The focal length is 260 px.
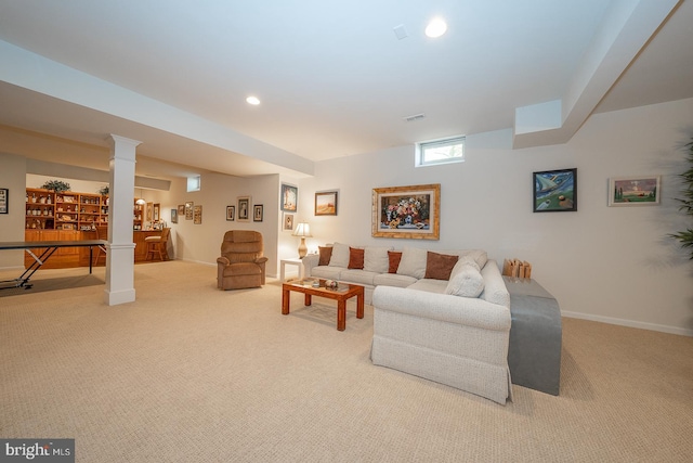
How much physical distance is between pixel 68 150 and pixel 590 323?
9796 mm

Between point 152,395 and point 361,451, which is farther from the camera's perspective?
point 152,395

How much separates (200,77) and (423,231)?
155 inches

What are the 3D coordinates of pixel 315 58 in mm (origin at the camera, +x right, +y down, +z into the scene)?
(-298, -1673, 2471)

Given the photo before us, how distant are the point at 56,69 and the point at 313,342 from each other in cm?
387

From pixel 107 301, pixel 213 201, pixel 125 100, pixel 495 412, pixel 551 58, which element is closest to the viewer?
pixel 495 412

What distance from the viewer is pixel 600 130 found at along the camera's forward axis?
3436 mm

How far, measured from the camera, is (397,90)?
2.99m

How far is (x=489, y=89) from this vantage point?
294 cm

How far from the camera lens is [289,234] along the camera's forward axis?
20.3 ft

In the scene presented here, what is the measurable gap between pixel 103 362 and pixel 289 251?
4117mm

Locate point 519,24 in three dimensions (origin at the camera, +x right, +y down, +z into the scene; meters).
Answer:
(1.37, -1.64, 2.02)

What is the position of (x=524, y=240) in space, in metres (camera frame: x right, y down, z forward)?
(2.72, 0.13, 3.90)

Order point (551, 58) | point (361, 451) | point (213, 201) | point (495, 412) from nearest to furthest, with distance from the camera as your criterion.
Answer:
1. point (361, 451)
2. point (495, 412)
3. point (551, 58)
4. point (213, 201)

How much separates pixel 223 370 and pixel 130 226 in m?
3.06

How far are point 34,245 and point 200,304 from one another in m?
3.15

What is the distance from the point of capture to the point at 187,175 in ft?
25.8

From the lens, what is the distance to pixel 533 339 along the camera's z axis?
6.55 feet

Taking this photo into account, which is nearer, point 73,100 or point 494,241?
point 73,100

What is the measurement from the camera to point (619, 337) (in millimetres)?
2967

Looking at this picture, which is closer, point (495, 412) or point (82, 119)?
point (495, 412)

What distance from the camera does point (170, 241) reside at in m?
8.46

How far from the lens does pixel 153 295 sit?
4.27 meters
